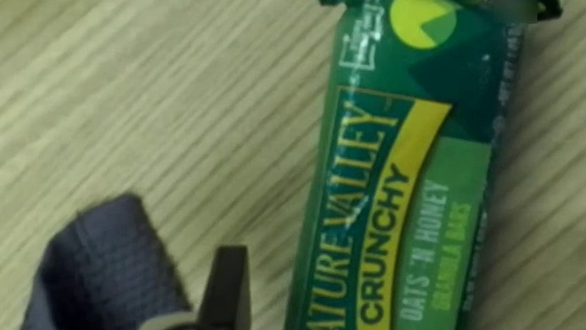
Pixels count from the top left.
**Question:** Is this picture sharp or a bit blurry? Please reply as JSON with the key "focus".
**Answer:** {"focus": "a bit blurry"}

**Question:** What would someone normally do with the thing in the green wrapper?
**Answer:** Eat it as a snack

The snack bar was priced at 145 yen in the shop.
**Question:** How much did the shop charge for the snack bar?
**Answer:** 145 yen

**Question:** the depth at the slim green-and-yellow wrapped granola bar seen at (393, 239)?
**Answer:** 15.3cm

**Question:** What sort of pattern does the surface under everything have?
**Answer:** Wood-grain streaks

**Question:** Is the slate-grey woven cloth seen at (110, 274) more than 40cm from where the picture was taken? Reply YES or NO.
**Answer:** NO

